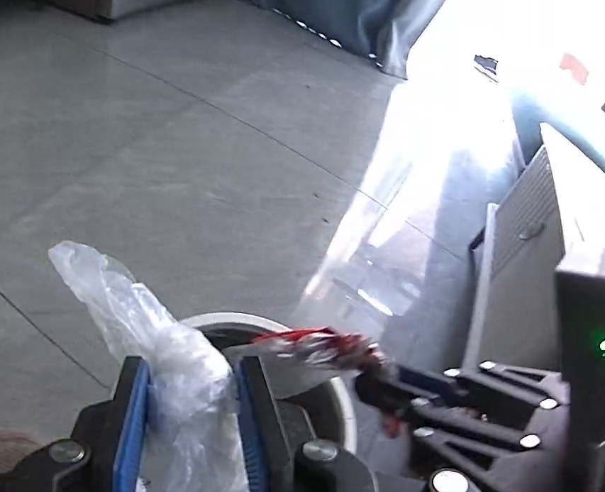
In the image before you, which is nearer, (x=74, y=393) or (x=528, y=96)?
(x=74, y=393)

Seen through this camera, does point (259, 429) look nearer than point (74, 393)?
Yes

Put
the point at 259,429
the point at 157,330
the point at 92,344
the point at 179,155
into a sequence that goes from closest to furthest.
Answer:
the point at 259,429 → the point at 157,330 → the point at 92,344 → the point at 179,155

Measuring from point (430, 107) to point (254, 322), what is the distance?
1.60 metres

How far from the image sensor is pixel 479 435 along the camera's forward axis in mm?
167

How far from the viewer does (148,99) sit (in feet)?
3.64

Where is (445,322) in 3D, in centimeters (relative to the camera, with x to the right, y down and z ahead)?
(34.3, 17.3, 97.7)

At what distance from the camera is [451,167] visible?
148.3cm

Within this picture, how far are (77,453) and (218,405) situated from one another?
0.165 feet

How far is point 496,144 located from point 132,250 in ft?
5.59

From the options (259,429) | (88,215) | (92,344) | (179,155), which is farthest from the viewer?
(179,155)

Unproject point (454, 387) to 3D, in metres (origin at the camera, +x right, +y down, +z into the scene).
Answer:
(0.084, 0.072, 0.213)

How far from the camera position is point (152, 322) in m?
0.13

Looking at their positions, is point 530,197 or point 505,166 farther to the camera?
point 505,166

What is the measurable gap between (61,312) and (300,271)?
47.3 cm

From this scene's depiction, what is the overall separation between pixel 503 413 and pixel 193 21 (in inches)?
69.26

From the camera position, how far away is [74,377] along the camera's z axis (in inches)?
22.74

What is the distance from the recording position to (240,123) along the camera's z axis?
3.831ft

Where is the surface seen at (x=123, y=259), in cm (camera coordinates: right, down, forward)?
(-32.6, 2.5, 75.1)

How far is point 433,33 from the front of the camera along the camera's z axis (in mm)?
1773

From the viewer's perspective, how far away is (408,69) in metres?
1.90

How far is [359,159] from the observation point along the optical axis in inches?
49.83

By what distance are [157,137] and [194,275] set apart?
42.2 cm
